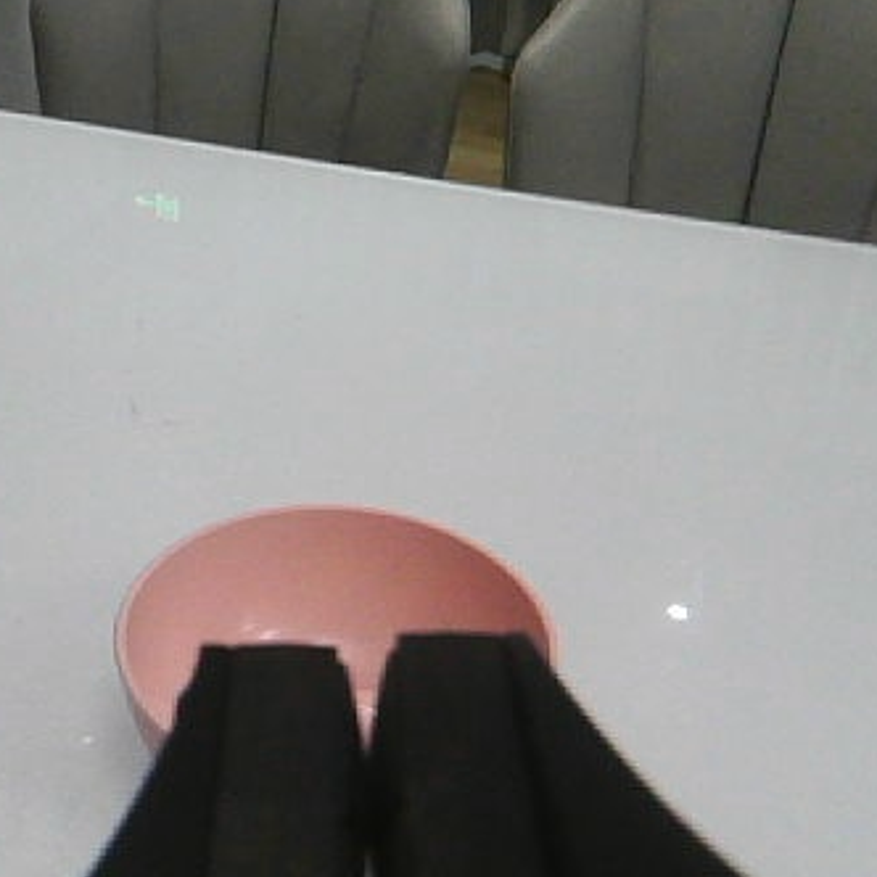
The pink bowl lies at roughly 46.2 centimeters from the camera.
